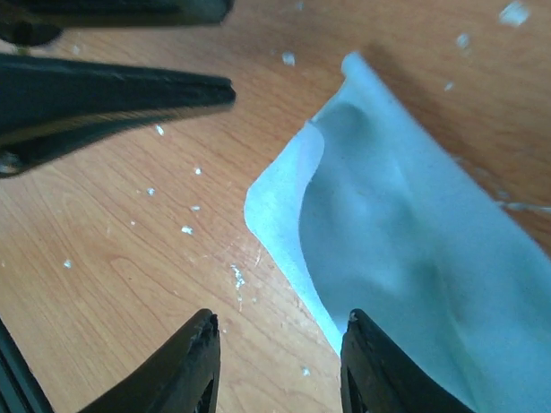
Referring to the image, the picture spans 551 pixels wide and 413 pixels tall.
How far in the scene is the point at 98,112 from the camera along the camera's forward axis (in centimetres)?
6.9

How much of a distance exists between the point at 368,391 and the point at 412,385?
0.018 m

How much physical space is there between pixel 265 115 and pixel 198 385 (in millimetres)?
93

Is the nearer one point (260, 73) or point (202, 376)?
point (202, 376)

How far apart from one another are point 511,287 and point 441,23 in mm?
75

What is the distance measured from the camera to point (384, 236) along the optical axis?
10.4cm

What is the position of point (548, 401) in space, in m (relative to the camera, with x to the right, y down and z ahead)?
(0.068, 0.049, 0.087)

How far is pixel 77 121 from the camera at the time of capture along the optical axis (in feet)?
0.227

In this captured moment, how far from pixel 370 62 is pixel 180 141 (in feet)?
0.291

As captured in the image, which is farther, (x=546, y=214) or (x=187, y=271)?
(x=187, y=271)

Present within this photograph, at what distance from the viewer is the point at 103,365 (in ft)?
0.649

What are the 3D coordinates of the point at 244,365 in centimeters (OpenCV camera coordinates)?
(-1.3, 6.5, 14.2)

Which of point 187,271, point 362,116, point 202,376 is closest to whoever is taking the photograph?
point 202,376

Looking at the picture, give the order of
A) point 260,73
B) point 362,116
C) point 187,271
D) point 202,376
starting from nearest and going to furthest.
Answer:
point 202,376 → point 362,116 → point 260,73 → point 187,271

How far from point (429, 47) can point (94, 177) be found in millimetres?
178

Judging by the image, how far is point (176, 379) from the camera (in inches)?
2.53

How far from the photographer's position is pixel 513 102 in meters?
0.091

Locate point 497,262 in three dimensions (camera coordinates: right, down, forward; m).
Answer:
(0.057, 0.014, 0.090)

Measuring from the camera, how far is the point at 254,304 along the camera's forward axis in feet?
0.455

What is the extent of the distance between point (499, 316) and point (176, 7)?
114 millimetres

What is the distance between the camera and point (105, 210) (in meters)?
0.191

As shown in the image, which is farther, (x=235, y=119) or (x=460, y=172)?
(x=235, y=119)

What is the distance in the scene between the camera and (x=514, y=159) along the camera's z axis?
3.59 inches
